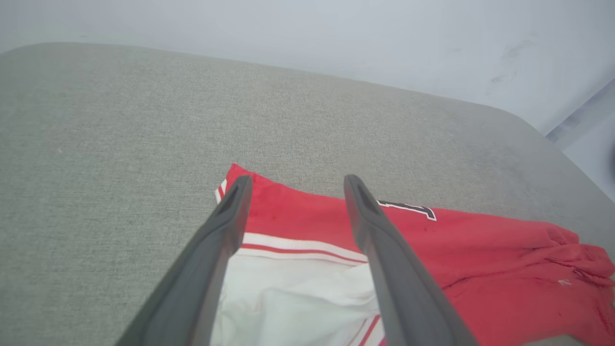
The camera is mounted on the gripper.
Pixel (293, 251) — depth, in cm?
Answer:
About 19.4 cm
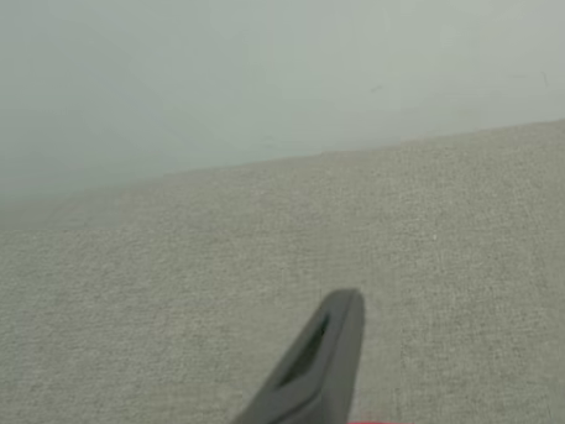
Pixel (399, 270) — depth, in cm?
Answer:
About 28.6 cm
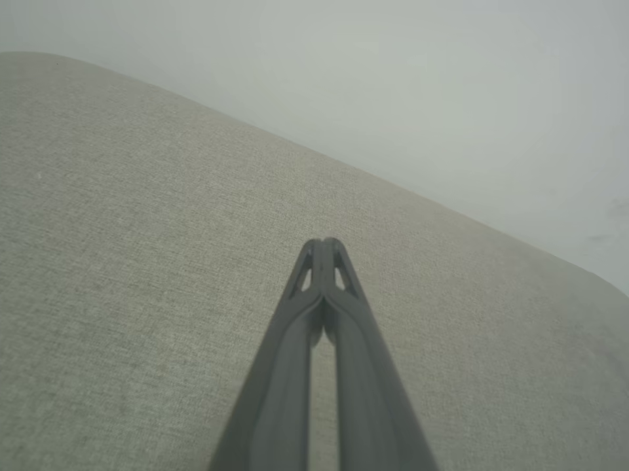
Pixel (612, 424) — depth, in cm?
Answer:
About 27.3 cm
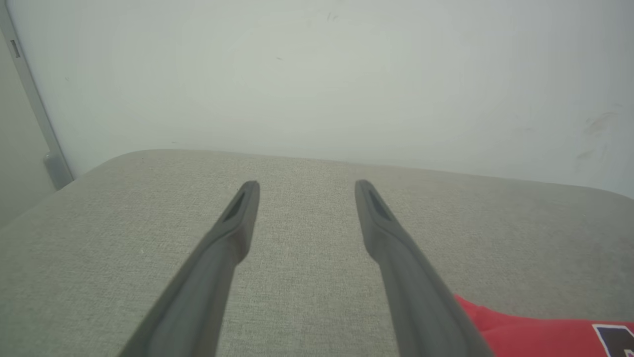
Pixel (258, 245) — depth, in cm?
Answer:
About 26.2 cm
